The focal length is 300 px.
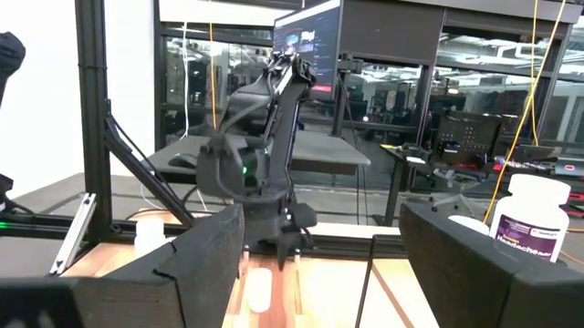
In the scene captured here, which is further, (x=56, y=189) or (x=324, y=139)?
(x=56, y=189)

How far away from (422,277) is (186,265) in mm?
69

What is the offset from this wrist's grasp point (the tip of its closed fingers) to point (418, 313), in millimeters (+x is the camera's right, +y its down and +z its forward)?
(108, 129, 176)

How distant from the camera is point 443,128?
2292 mm

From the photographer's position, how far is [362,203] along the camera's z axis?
3312 millimetres

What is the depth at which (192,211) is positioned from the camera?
80.6cm

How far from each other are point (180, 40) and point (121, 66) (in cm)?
71.4

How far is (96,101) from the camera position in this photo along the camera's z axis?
54.4 cm

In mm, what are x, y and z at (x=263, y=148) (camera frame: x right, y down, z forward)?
(-45, -19, 397)

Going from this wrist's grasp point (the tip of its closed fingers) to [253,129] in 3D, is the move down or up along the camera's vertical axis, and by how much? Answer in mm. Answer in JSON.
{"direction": "up", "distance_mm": 65}

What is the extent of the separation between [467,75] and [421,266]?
13.030 feet

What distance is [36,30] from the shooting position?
226.6cm

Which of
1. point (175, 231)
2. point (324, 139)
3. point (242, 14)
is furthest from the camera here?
point (242, 14)

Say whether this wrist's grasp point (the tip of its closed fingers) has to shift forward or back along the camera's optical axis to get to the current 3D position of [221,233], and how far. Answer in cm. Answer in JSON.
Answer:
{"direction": "back", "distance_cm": 2.9}

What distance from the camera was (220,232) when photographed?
80mm

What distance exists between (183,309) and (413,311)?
11.42 inches

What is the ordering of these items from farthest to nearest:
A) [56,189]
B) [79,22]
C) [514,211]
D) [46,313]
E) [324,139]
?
[56,189]
[324,139]
[79,22]
[514,211]
[46,313]

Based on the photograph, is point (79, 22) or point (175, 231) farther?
point (175, 231)

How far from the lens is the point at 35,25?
2249 millimetres

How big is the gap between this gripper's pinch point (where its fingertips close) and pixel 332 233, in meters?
0.668

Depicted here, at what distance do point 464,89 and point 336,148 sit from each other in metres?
2.918

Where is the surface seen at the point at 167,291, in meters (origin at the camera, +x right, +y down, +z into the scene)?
(-0.024, 0.024, 0.055)

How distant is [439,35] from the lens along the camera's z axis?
3.170 meters

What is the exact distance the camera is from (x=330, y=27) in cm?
101.3

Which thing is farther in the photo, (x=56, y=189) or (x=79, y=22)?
(x=56, y=189)

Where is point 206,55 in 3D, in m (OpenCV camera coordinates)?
(-1.045, -1.253, 3.383)

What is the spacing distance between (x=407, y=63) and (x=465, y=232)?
3568 mm
